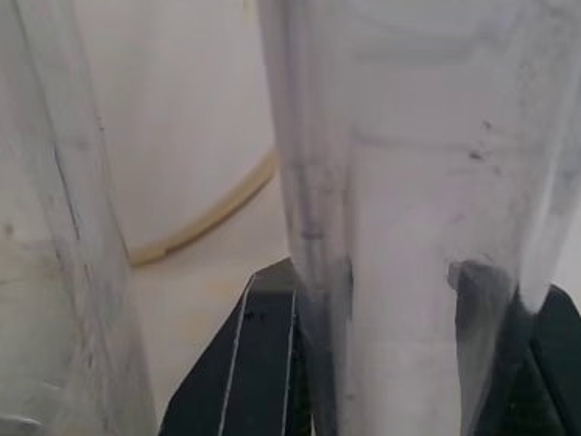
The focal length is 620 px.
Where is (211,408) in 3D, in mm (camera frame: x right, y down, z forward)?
(-8, 20, 62)

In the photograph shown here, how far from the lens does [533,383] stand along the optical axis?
0.065 m

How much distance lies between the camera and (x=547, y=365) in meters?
0.065

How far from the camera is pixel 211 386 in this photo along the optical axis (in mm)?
65

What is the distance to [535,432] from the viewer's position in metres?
0.064

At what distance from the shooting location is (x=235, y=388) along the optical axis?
6.4 centimetres

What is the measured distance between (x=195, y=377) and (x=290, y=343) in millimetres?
11

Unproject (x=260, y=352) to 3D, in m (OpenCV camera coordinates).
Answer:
(-0.003, 0.015, 0.067)

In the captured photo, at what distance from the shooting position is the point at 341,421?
71 mm

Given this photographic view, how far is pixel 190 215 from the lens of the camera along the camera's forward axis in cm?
21.0

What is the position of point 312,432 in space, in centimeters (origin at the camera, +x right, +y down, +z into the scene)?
(0.3, 2.6, 7.4)

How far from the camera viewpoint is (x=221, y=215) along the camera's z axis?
214 millimetres

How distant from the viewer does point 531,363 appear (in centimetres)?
6.6
